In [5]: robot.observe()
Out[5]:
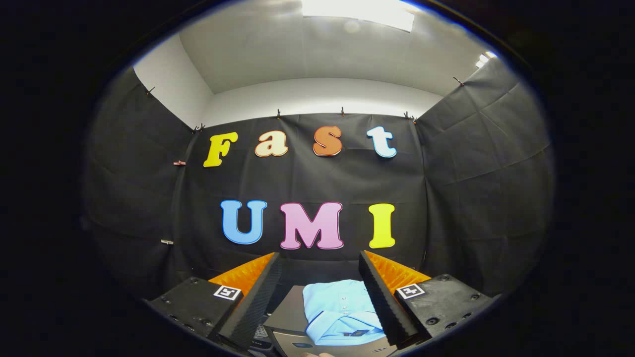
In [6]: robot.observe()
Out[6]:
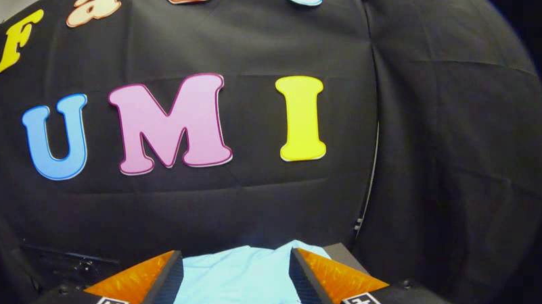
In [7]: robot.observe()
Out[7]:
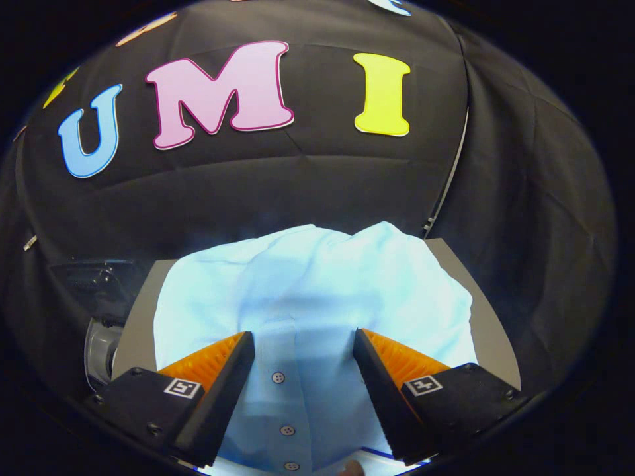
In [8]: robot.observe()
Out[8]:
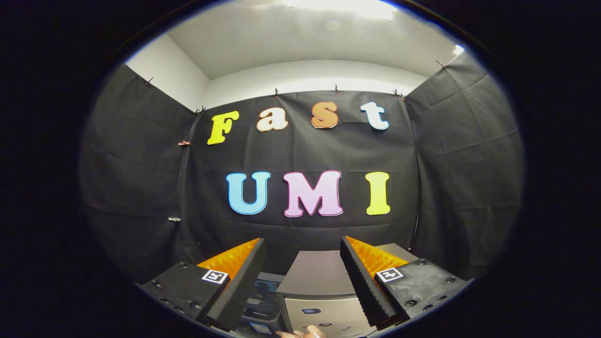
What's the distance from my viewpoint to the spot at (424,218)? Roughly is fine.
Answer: 28 in
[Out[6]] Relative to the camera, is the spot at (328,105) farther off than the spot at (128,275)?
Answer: Yes
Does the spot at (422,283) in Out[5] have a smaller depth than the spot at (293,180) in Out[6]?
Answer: Yes
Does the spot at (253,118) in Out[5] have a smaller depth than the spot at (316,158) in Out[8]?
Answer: No
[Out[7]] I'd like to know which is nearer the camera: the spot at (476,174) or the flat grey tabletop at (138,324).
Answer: The flat grey tabletop at (138,324)
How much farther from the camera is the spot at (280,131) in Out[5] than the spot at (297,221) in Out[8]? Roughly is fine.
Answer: 9 in
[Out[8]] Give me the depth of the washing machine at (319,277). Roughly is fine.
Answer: 12 in
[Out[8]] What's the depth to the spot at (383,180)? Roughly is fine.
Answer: 33 in
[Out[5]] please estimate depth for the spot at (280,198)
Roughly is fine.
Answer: 35 in
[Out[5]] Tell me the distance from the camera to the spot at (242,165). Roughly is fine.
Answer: 38 in
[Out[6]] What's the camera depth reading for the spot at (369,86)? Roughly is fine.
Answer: 28 in
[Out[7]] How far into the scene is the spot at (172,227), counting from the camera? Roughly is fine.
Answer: 20 in
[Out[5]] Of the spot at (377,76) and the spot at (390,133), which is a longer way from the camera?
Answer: The spot at (377,76)
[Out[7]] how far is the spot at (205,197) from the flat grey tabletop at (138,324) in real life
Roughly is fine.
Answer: 17 in
